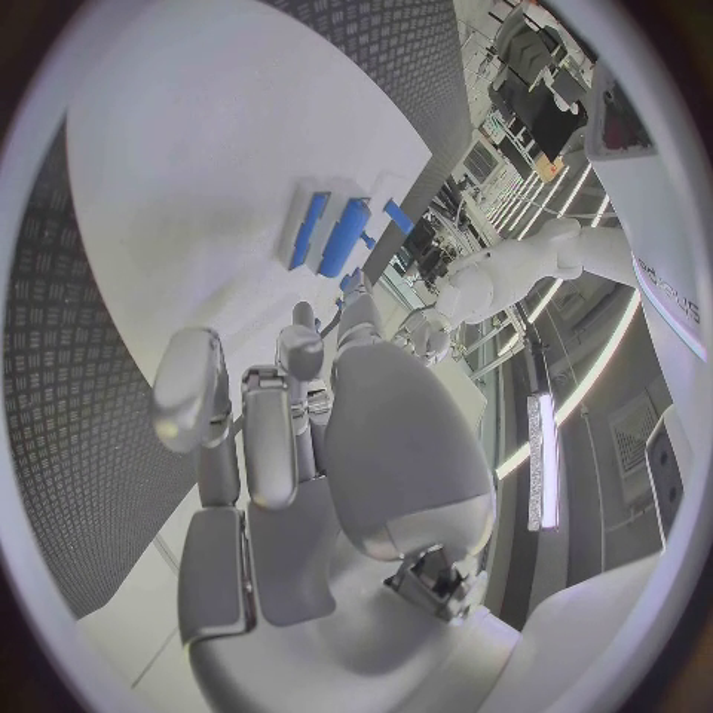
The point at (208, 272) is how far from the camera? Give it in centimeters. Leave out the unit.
9.0
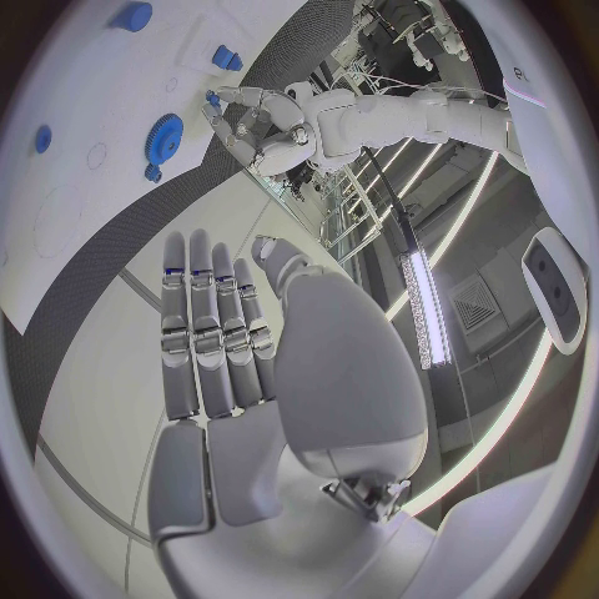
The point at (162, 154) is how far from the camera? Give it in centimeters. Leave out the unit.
15.8
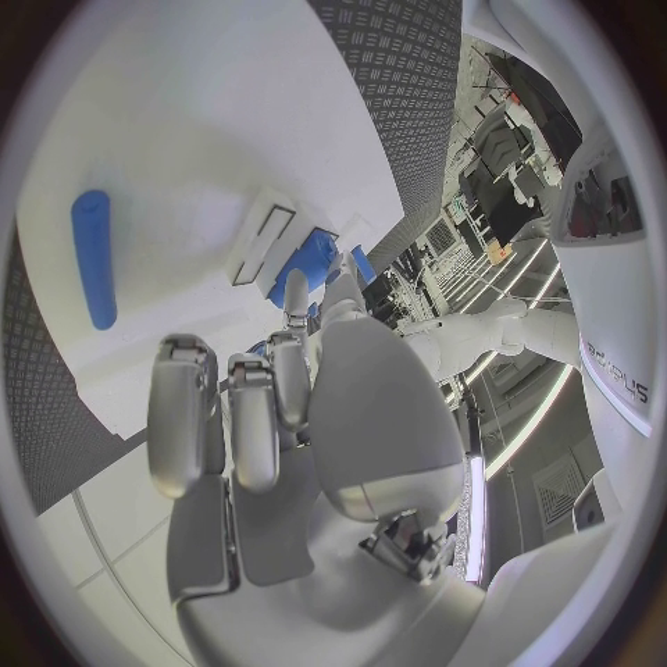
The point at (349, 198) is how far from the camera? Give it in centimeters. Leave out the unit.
14.5
